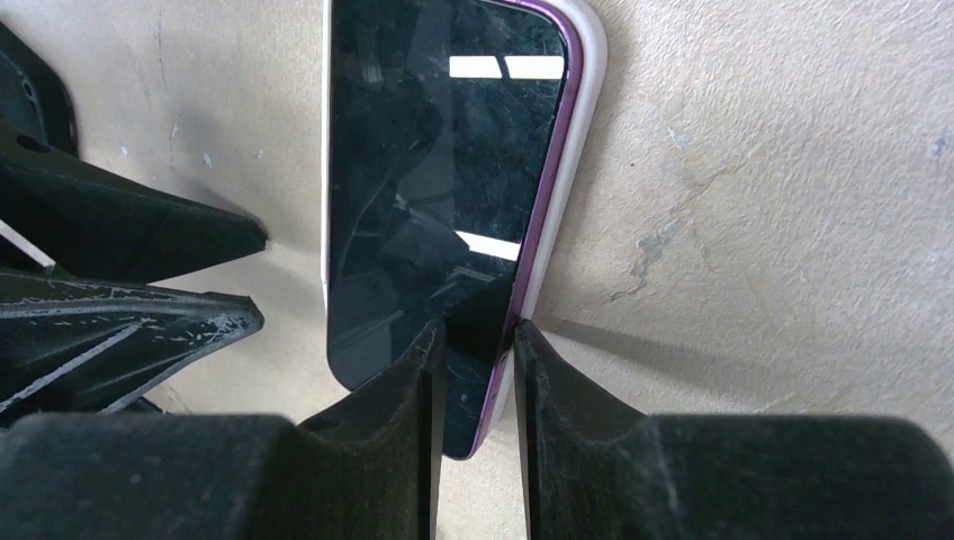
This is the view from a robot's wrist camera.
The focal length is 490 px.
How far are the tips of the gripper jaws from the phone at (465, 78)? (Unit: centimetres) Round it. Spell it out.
seven centimetres

